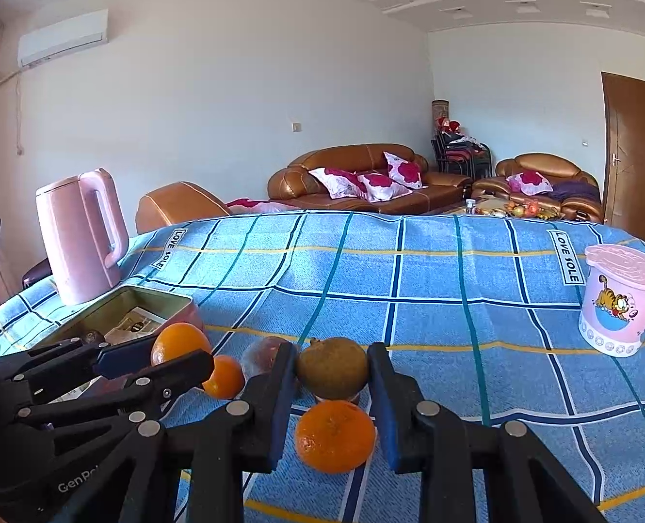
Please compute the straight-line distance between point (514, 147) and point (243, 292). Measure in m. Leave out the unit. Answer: 4.2
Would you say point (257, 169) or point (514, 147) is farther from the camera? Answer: point (514, 147)
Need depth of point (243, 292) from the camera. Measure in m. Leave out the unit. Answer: 0.4
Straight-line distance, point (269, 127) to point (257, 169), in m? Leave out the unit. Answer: 0.4
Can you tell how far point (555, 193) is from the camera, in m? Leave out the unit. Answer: 2.3
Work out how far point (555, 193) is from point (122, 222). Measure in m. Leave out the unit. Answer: 3.4
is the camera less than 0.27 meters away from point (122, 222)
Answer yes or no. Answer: no
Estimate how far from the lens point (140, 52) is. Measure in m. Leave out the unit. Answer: 1.6
